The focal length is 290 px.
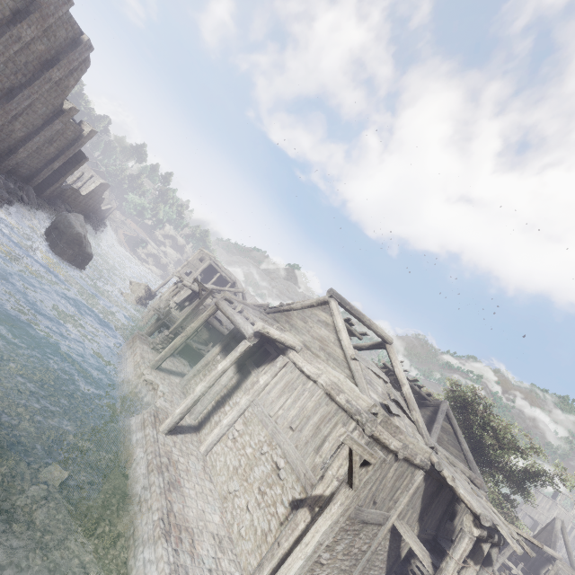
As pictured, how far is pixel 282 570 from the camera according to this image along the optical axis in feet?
18.7

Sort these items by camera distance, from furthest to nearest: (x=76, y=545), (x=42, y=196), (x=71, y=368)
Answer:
(x=42, y=196)
(x=71, y=368)
(x=76, y=545)

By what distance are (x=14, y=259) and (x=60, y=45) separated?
16.3 metres

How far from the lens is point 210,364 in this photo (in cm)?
1577

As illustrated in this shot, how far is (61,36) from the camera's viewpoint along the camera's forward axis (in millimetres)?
20391

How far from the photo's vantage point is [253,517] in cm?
893

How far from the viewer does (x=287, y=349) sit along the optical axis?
507 inches

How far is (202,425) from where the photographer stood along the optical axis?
1296 centimetres

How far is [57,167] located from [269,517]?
38.6 meters

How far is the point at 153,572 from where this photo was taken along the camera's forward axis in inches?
252

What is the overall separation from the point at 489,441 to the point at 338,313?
1803 centimetres

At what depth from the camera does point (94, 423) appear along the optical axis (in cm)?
1016

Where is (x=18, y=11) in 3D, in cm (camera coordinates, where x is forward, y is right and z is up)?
(1711, -1601, 1644)

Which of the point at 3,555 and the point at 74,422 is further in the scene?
the point at 74,422

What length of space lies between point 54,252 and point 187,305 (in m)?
12.0

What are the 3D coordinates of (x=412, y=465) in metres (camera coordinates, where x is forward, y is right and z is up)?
(11.02, 4.80, -6.83)

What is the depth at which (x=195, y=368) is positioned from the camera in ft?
51.6

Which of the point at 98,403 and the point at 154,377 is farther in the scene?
the point at 154,377

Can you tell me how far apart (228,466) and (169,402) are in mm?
4150

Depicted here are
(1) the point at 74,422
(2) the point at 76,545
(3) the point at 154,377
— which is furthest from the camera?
(3) the point at 154,377

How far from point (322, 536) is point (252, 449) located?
5.42 meters

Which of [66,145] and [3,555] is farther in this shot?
[66,145]

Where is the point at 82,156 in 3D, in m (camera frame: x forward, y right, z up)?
(34.59, -24.70, 15.73)
